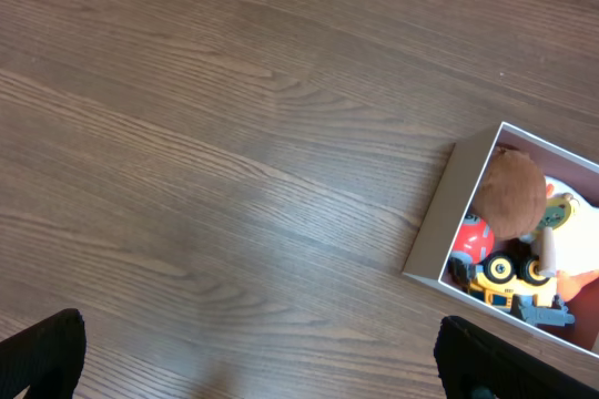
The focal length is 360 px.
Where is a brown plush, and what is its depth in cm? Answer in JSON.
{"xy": [509, 198], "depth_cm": 39.1}
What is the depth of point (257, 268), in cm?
45.3
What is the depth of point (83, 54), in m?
0.47
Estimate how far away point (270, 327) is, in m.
0.45
